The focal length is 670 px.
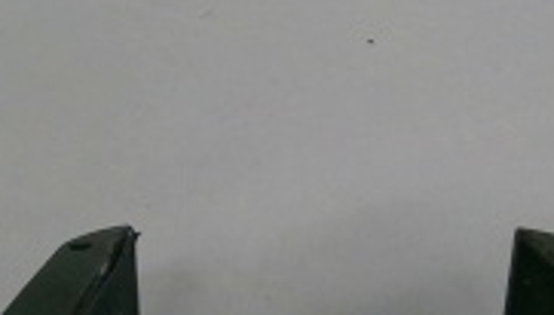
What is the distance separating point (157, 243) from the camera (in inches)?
5.12

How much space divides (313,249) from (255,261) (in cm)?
1.2

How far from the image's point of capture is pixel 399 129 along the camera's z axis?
15.0 centimetres

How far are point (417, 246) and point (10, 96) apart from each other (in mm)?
100

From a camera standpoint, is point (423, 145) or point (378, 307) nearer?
point (378, 307)

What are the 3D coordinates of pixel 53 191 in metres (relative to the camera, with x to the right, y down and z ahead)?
(-0.047, 0.007, 0.139)

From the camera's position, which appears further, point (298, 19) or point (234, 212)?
point (298, 19)

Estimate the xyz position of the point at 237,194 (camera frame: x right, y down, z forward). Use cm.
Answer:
(-0.8, 0.8, 13.8)

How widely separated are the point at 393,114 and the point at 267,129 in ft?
0.094

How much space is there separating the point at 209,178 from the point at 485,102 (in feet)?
0.215

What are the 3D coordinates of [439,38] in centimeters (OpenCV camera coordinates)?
(4.0, -2.9, 17.0)

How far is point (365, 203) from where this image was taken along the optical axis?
0.136 metres

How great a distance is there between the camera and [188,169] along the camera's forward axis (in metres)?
0.142

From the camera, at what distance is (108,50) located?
168mm

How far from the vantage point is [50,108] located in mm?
155

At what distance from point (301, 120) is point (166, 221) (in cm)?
3.9

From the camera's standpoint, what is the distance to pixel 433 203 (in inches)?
5.37

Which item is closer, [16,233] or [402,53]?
[16,233]

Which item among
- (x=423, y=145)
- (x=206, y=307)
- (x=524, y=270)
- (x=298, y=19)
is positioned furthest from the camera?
(x=298, y=19)

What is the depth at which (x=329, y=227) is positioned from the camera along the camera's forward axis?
132 mm

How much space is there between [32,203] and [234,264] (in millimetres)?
45

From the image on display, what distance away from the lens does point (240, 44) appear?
16.9 centimetres

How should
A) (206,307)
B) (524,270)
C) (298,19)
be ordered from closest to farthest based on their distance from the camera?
(524,270), (206,307), (298,19)
